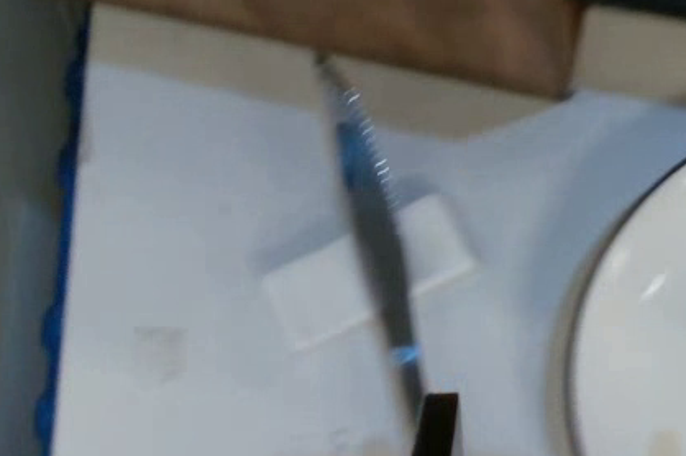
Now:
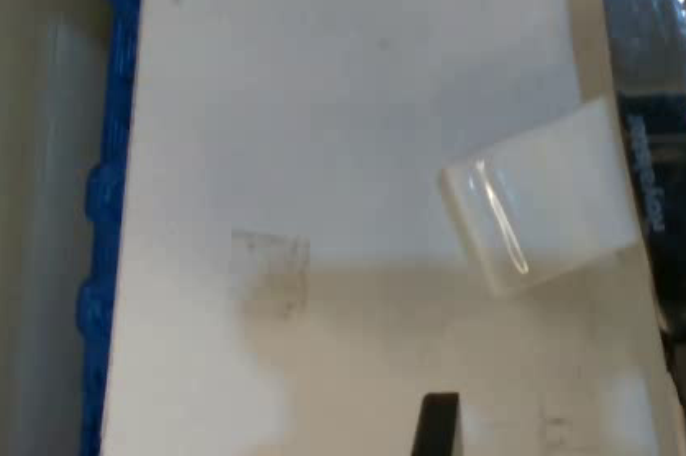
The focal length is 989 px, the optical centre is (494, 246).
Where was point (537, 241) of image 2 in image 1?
[316, 319]
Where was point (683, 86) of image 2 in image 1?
[390, 227]
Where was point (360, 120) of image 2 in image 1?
[215, 255]
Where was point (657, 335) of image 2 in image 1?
[395, 373]
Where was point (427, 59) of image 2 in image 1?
[255, 217]
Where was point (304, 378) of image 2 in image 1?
[182, 416]
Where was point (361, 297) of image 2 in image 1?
[217, 363]
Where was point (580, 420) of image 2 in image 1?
[352, 429]
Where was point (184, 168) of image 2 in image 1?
[107, 290]
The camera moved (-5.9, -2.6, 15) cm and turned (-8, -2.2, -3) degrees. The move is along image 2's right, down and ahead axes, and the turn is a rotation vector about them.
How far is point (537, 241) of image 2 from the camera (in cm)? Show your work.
Match in image 1: (316, 319)
Lens distortion: small
Corrected for the turn = (316, 319) rotated by (8, 2.2, 3) degrees = (355, 172)
Disparity in x = 355 − 537 = -182 px
Pixels from centre = 355 − 494 = -139 px
Depth = (focal length × move right − pixels from centre × move ahead) ÷ disparity = (989 × (-5.9) − (-139) × 15) ÷ (-182) = (-5835.1 − (-2085)) ÷ (-182) = -3750.1 ÷ (-182) = 20.6 cm
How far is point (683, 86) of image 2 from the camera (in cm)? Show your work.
Match in image 1: (390, 227)
Lens distortion: small
Corrected for the turn = (390, 227) rotated by (8, 2.2, 3) degrees = (432, 83)
Disparity in x = 432 − 683 = -251 px
Pixels from centre = 432 − 494 = -62 px
Depth = (focal length × move right − pixels from centre × move ahead) ÷ disparity = (989 × (-5.9) − (-62) × 15) ÷ (-251) = (-5835.1 − (-930)) ÷ (-251) = -4905.1 ÷ (-251) = 19.5 cm
